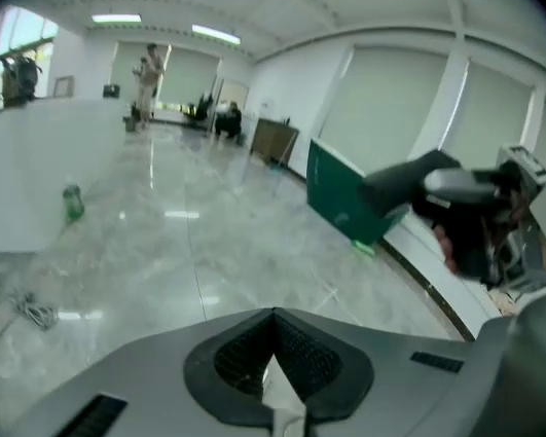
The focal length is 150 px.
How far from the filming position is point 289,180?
2.416 metres

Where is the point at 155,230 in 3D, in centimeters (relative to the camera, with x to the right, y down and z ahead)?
(-58.1, 5.1, 66.3)

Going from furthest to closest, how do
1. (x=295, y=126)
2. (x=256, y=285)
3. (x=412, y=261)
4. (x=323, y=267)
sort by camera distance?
(x=295, y=126) > (x=412, y=261) > (x=323, y=267) > (x=256, y=285)

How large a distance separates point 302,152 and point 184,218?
2.472 meters

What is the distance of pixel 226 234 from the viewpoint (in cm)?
83.5

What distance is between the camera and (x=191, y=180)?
4.139ft

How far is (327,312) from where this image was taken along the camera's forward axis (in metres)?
0.619

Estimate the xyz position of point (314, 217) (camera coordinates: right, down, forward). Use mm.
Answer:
(405, -13, 1504)

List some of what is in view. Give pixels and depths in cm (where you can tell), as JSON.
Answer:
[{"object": "green board", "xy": [340, 199], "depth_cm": 139.2}, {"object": "green bottle", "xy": [73, 202]}, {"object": "nozzle", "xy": [407, 183]}]

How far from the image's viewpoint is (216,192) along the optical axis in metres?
1.218

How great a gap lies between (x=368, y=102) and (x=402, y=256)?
2.204 meters

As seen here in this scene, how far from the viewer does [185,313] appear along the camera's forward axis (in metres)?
0.423

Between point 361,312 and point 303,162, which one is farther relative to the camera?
point 303,162

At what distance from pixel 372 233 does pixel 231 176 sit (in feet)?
5.043

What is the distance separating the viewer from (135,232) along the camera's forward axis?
598 millimetres

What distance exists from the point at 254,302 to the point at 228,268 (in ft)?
0.625

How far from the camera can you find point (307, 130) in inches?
102.28

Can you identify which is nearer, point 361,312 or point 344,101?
point 361,312
